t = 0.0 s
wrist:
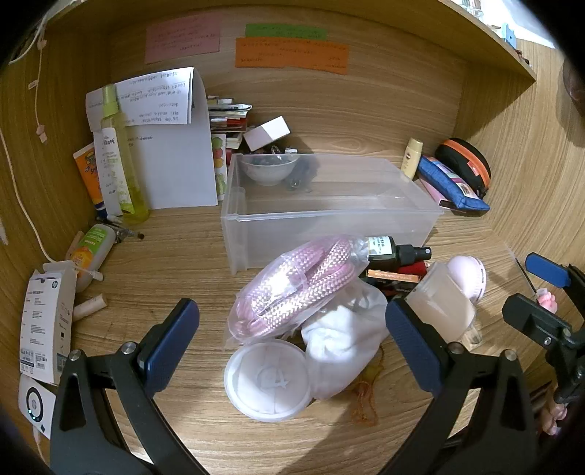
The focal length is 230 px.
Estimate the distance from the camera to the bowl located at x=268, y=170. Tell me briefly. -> I'd estimate 13.3 inches.
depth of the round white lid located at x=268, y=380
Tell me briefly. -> 5.1 inches from the camera.
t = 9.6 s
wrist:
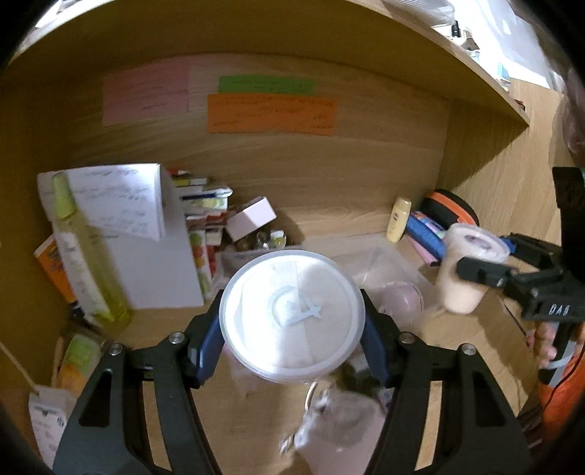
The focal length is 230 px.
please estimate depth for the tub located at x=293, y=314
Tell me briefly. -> 3.5 inches.
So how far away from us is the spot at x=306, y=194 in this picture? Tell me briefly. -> Looks like 15.8 inches.
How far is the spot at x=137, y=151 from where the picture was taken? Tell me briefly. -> Looks like 10.6 inches.
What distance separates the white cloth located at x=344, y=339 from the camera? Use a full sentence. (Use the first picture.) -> The camera is 5.4 inches from the white cloth located at x=344, y=339.
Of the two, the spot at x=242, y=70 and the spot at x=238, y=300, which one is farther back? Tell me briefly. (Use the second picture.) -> Looks like the spot at x=242, y=70.
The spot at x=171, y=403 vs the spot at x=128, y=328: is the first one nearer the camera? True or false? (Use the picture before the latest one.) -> True
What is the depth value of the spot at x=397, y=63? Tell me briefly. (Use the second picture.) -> Roughly 8.7 inches.
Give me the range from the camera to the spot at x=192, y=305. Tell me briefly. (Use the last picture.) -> Estimated at 11.4 inches.
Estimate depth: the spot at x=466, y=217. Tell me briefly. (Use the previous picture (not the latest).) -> About 14.6 inches from the camera.
